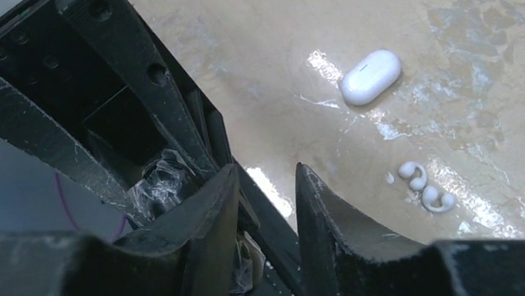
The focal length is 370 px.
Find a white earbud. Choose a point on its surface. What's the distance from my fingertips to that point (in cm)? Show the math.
Where the fingertips would meet: at (265, 171), depth ~ 14.9 cm
White earbud: at (408, 168), depth ~ 34.3 cm
Forward = object depth - fingertip depth = 34.3 - 14.9 = 19.4 cm
Right of the fingertips ~ 13.3 cm
Down from the fingertips ~ 2.1 cm
Total distance = sqrt(forward**2 + right**2 + down**2) = sqrt(19.4**2 + 13.3**2 + 2.1**2) = 23.6 cm
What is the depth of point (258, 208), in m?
0.397
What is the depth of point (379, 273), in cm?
4.4
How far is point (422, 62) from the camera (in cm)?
37.7
